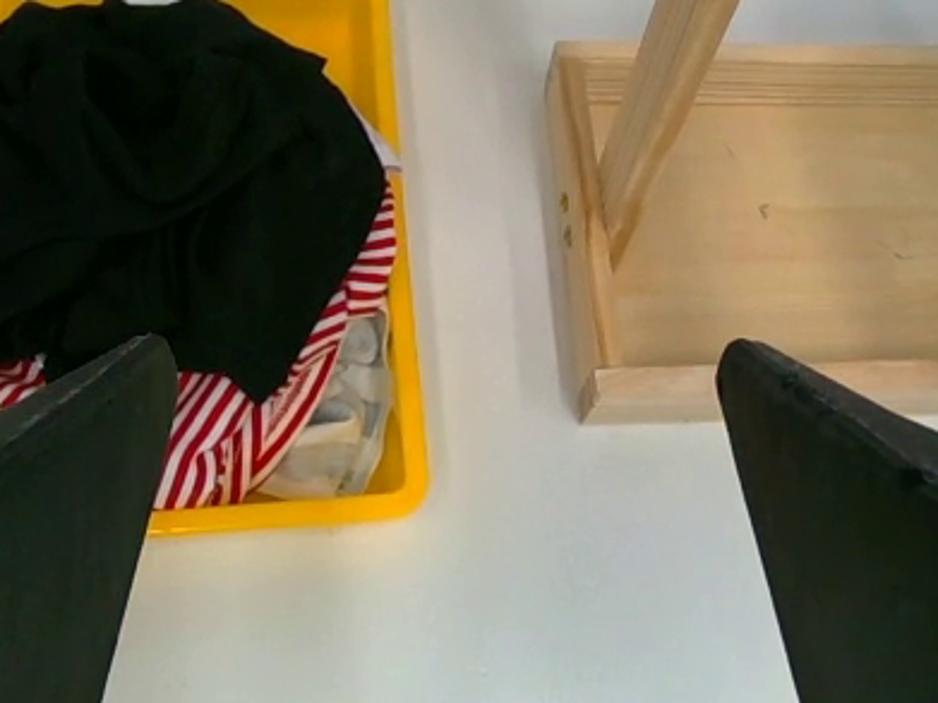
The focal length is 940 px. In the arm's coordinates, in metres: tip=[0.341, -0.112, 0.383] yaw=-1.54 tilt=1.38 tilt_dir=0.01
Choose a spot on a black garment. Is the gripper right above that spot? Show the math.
Black garment: pixel (152, 169)
Spot straight below the gripper: (393, 633)
Gap right in the picture: about -0.111 m
Gap up in the picture: about 0.157 m
Picture right, in the arm's axes = (cos(yaw), sin(yaw)) = (cos(-1.54), sin(-1.54)) = (0.031, -1.000)
Picture up, in the arm's axes = (-sin(yaw), cos(yaw)) = (1.000, 0.031)
Move = gap right * picture right + gap up * picture up = -0.111 * (0.031, -1.000) + 0.157 * (1.000, 0.031) = (0.154, 0.116) m
Target = tip + move = (0.341, -0.112) + (0.154, 0.116) = (0.495, 0.004) m
Distance to move = sqrt(0.154^2 + 0.116^2) = 0.193 m
Lined up (within 0.02 m)? 0.193 >= 0.02, so no
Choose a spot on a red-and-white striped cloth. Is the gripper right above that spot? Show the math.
Red-and-white striped cloth: pixel (231, 440)
Spot straight below the gripper: (393, 633)
Gap right in the picture: about -0.084 m
Gap up in the picture: about 0.079 m
Picture right, in the arm's axes = (cos(yaw), sin(yaw)) = (cos(-1.54), sin(-1.54)) = (0.031, -1.000)
Picture up, in the arm's axes = (-sin(yaw), cos(yaw)) = (1.000, 0.031)
Move = gap right * picture right + gap up * picture up = -0.084 * (0.031, -1.000) + 0.079 * (1.000, 0.031) = (0.076, 0.086) m
Target = tip + move = (0.341, -0.112) + (0.076, 0.086) = (0.417, -0.026) m
Distance to move = sqrt(0.076^2 + 0.086^2) = 0.115 m
Lined up (within 0.02 m)? 0.115 >= 0.02, so no
